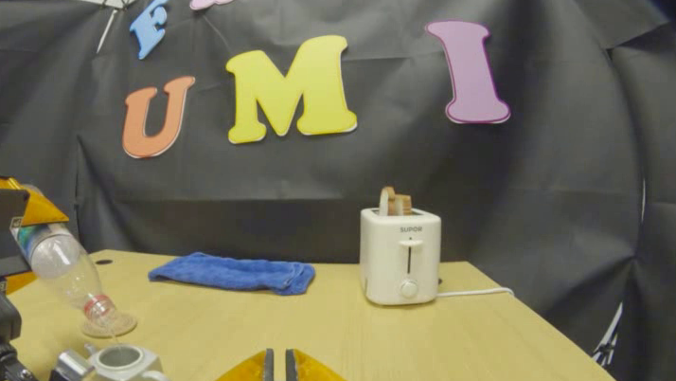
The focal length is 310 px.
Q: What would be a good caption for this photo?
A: A toaster holding bread, a blue cloth and a tilted clear bottle at a table in front of a black backdrop with colourful letters.
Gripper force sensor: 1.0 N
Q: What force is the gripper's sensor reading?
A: The gripper's force sensor reads 1.0 N.
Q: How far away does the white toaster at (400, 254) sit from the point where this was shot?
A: ~44.7 centimetres.
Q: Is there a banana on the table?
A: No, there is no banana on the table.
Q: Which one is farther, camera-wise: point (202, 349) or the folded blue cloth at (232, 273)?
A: The folded blue cloth at (232, 273).
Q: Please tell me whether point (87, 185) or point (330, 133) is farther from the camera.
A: Point (87, 185).
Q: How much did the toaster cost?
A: I can't tell what the toaster cost from a photo.
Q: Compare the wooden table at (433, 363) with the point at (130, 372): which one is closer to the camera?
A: The point at (130, 372).
